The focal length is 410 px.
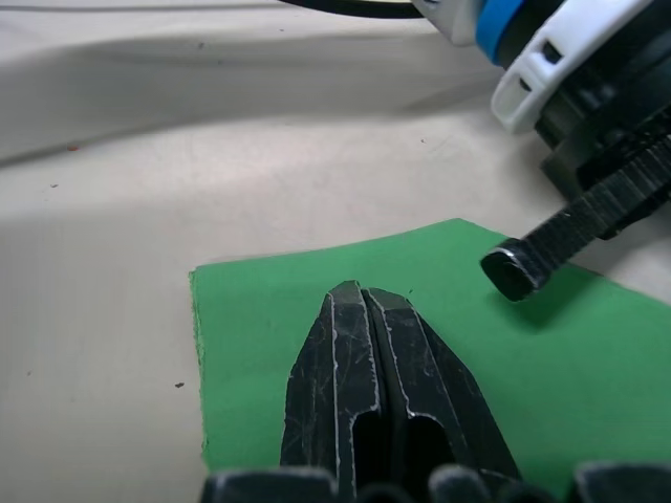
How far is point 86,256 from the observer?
0.117 metres

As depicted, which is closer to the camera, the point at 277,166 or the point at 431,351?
the point at 431,351

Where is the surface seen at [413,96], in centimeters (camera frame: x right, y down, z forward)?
(2.9, -5.7, 15.4)

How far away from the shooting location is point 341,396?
61 mm

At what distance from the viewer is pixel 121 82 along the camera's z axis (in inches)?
6.48

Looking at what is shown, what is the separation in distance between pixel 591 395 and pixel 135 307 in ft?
0.370

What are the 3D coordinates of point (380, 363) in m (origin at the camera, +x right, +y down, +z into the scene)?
(0.007, 0.019, 0.068)

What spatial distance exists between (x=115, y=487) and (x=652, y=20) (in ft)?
0.494

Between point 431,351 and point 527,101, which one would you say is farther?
point 527,101

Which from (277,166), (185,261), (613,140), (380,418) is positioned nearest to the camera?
(380,418)

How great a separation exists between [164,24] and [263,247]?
140mm

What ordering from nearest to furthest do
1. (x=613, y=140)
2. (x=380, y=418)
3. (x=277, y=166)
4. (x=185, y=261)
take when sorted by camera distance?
(x=380, y=418), (x=613, y=140), (x=185, y=261), (x=277, y=166)

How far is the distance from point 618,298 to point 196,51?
0.592 feet

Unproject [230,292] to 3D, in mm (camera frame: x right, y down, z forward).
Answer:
(-28, 12, 110)

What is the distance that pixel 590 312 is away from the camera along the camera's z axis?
0.331 feet

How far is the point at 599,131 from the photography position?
3.81 inches

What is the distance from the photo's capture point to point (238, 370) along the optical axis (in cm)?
9.6

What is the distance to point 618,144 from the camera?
0.096 metres

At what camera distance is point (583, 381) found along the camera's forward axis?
0.092 meters

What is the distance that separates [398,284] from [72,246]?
9.5 centimetres

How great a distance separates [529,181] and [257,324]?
9.3 cm

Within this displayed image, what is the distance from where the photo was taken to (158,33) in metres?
0.186

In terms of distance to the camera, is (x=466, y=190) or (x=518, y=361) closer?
(x=518, y=361)
